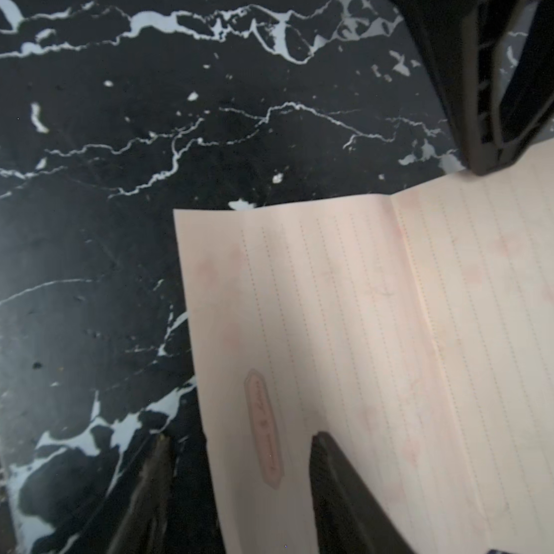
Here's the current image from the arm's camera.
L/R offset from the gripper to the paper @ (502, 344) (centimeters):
10.2 right
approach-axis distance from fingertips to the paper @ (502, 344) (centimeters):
4.2
